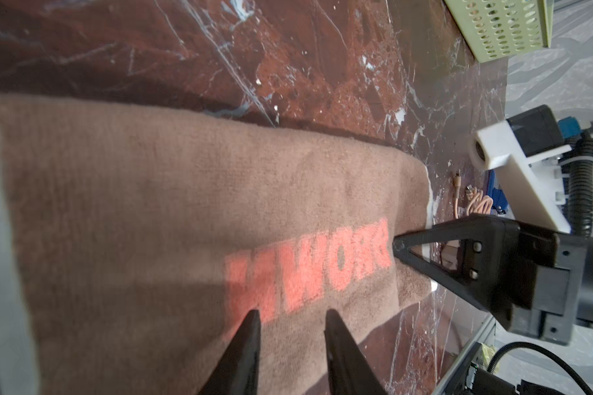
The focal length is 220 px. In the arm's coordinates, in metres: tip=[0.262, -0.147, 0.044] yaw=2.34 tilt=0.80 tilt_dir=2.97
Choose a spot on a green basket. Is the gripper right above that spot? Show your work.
Green basket: at (505, 26)
Going straight down, the gripper lands at: (260, 302)
Offset right in the picture ≈ 0.357 m
Offset up in the picture ≈ 0.258 m
Picture right, in the arm's axes = (cos(yaw), sin(yaw)) = (cos(2.34), sin(2.34)) = (-0.696, 0.718)
Picture up, in the arm's axes = (-sin(yaw), cos(yaw)) = (-0.718, -0.696)
Move = offset right × picture right + offset up × picture up = 0.357 × (-0.696, 0.718) + 0.258 × (-0.718, -0.696) = (-0.434, 0.077) m
Target = tip + move = (0.262, -0.147) + (-0.434, 0.077) = (-0.172, -0.070) m
Length of the move = √((-0.434)² + 0.077²) = 0.441 m
Lined up (within 0.02 m)? 0.441 ≥ 0.02, so no
